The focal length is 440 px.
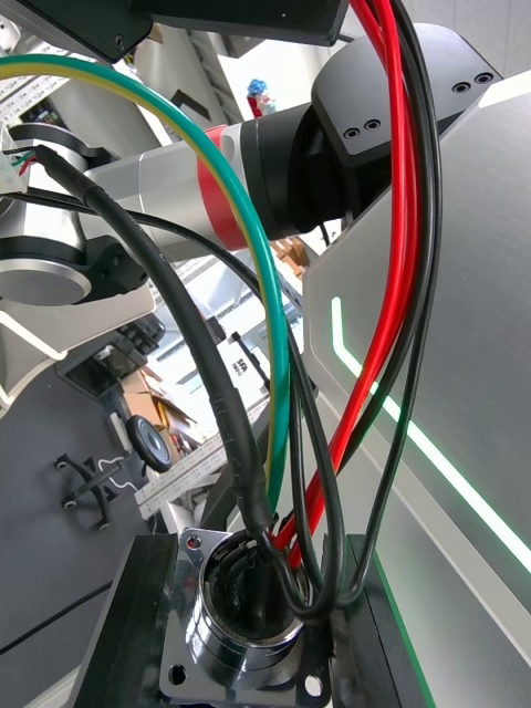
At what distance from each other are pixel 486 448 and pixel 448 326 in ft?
0.128

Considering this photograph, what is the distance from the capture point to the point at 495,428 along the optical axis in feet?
0.391

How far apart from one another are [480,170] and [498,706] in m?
0.158

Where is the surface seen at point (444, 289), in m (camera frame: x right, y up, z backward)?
(0.060, 0.021, -0.142)

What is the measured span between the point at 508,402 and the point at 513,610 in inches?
2.05

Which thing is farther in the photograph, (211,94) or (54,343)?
(211,94)

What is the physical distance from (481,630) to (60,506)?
293.0 cm

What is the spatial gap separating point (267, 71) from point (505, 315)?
3.152 m

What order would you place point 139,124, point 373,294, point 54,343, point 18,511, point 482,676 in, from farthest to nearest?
point 139,124 > point 18,511 > point 54,343 > point 373,294 > point 482,676

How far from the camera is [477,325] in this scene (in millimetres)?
131

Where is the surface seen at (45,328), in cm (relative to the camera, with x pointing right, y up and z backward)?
(-65.4, 7.4, -131.0)

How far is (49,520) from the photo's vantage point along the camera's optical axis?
2.438m

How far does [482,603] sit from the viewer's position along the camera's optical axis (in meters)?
0.113

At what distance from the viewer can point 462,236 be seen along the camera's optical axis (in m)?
0.143

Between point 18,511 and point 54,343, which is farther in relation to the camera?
point 18,511

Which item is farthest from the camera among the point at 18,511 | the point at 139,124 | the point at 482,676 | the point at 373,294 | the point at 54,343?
the point at 139,124

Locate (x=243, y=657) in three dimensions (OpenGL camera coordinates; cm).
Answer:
(-0.3, -5.8, -8.2)

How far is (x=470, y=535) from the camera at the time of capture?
0.118 metres

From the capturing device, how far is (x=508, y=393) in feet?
0.392

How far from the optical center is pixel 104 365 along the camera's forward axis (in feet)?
12.703

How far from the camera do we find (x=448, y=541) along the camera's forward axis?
0.123 meters

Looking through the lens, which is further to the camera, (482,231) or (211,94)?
(211,94)

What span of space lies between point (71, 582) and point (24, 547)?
0.383 metres
